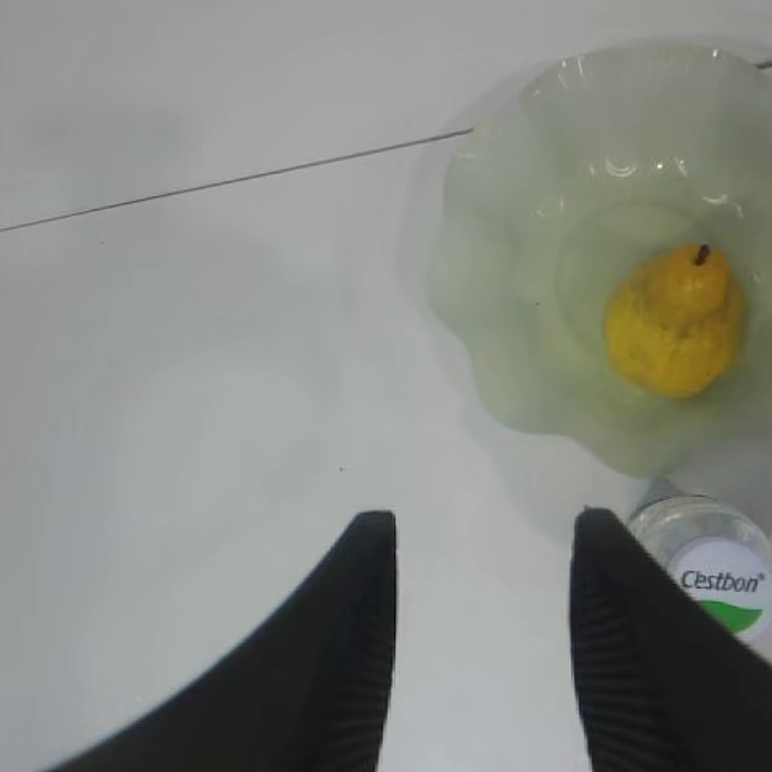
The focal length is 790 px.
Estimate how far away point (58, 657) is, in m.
0.462
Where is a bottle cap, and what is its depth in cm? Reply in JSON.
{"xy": [721, 583], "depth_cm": 23.8}
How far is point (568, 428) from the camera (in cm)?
39.4
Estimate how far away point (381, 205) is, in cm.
48.0
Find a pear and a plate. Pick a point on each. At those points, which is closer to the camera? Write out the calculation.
Pear: at (676, 322), depth ≈ 36.4 cm
Plate: at (499, 290), depth ≈ 43.4 cm
Compare the depths: 36.4 < 43.4
Answer: pear
